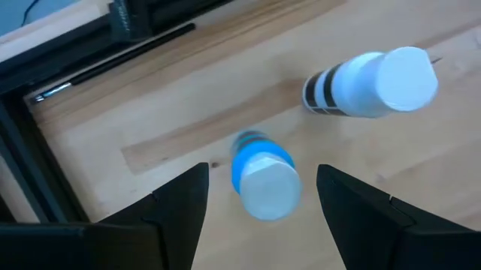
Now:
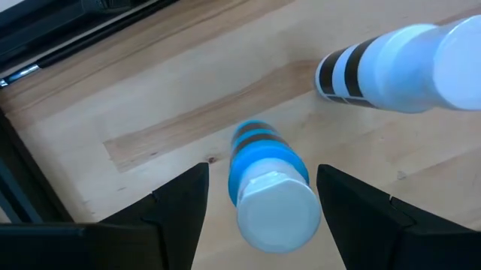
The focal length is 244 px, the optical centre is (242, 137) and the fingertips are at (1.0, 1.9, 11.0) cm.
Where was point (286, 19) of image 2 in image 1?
[278, 46]
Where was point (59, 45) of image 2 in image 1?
[89, 66]
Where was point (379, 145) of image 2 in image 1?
[358, 151]
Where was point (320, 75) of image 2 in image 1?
[306, 91]
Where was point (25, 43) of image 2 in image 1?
[59, 67]
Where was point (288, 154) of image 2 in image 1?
[280, 151]
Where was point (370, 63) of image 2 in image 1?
[339, 80]
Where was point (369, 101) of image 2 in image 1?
[342, 110]
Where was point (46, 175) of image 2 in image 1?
[68, 179]
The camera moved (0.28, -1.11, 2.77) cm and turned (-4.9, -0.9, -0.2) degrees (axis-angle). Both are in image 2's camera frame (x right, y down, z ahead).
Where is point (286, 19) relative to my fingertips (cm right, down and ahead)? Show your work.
Match in image 1: (278, 46)
Lens distortion: small
Without the rotation = (278, 46) rotated by (4.9, 0.9, 0.2) degrees = (284, 21)
Parallax in x = 284 - 286 = -2 px, too small to triangulate
Depth ≈ 15.5 cm
Right of the camera = (x - centre x) * depth / focal length = (286 - 242) * 15.5 / 244 = 2.8 cm
Down from the camera = (y - centre y) * depth / focal length = (19 - 137) * 15.5 / 244 = -7.5 cm
From the fingertips = (right, down, depth) - fingertips = (2.8, -7.5, 15.5) - (1.0, 1.9, 11.0) = (1.8, -9.4, 4.5) cm
Would closing now pinch that exact spot? no
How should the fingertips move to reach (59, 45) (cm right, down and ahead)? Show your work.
Match in image 1: (89, 66)
Lens distortion: small
Without the rotation = (89, 66) rotated by (4.9, 0.9, 0.2) degrees = (90, 43)
Parallax in x = 90 - 59 = 31 px
Pixels from centre = 90 - 242 = -152 px
Depth = (focal length * move right - pixels from centre * move ahead) / parallax = (244 * 0.28 - (-152) * 2.77) / 31 = (68.32 - (-421.04)) / 31 = 489.36 / 31 = 15.8 cm
Right of the camera ≈ -12.0 cm
Down from the camera ≈ -6.0 cm
From the fingertips = (right, down, depth) - fingertips = (-12.0, -6.0, 15.8) - (1.0, 1.9, 11.0) = (-13.0, -7.9, 4.8) cm
Would closing now pinch that exact spot? no
